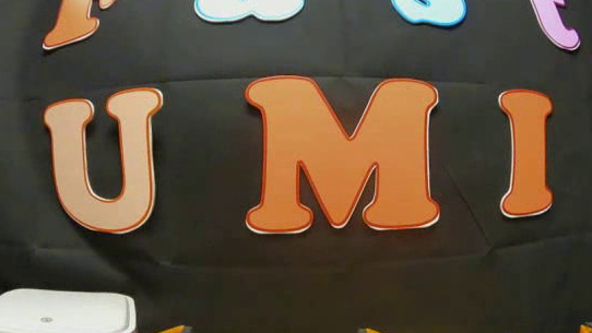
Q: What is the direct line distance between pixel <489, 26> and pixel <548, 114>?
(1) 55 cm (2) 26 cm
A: (2) 26 cm
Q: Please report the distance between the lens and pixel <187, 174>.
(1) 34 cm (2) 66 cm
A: (2) 66 cm
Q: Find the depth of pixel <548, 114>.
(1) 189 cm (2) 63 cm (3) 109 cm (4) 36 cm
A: (2) 63 cm
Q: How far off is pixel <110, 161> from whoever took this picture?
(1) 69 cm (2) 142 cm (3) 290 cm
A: (1) 69 cm
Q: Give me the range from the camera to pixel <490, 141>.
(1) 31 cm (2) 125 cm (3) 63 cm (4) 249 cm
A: (3) 63 cm
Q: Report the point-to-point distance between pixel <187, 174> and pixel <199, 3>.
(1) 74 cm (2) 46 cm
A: (2) 46 cm
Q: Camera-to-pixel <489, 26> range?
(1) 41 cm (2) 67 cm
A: (2) 67 cm
